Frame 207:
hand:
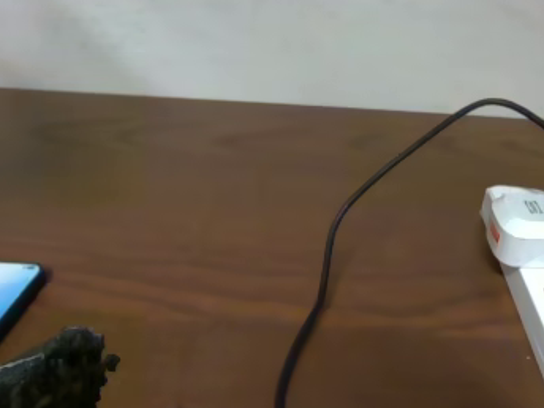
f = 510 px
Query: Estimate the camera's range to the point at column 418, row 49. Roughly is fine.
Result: Roughly 56 cm from the viewpoint.
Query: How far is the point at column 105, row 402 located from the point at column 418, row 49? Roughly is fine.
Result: Straight line: 47 cm.
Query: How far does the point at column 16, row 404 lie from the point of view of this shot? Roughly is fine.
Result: Depth: 8 cm.
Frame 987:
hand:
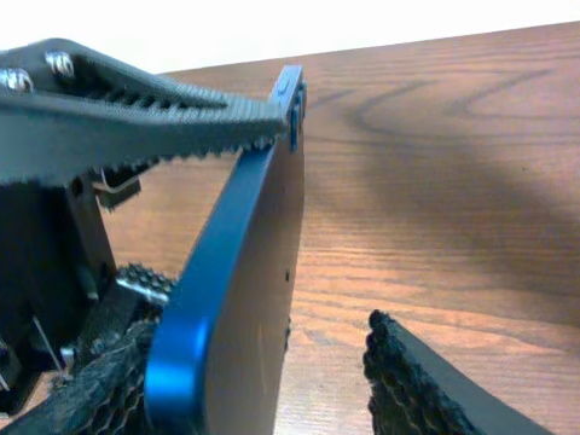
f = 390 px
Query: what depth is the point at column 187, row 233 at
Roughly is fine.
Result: The depth is 43 cm.
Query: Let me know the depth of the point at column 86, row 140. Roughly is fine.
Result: About 8 cm.
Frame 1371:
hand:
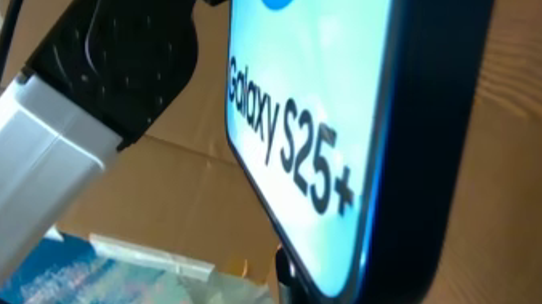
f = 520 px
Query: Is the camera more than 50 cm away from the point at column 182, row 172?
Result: yes
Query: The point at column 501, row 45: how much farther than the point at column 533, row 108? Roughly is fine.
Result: The point at column 501, row 45 is 8 cm farther back.
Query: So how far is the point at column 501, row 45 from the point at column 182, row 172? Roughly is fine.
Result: roughly 55 cm
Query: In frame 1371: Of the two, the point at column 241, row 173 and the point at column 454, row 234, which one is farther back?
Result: the point at column 241, row 173
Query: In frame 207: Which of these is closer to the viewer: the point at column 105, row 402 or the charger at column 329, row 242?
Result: The point at column 105, row 402 is closest.
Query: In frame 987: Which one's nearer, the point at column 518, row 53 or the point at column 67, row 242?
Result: The point at column 67, row 242 is closer to the camera.
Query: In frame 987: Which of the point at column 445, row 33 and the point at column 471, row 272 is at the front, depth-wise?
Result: I'd say the point at column 471, row 272.
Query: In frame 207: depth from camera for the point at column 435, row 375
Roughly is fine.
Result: The point at column 435, row 375 sits about 28 cm away.
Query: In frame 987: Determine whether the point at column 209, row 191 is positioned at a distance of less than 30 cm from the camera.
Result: no
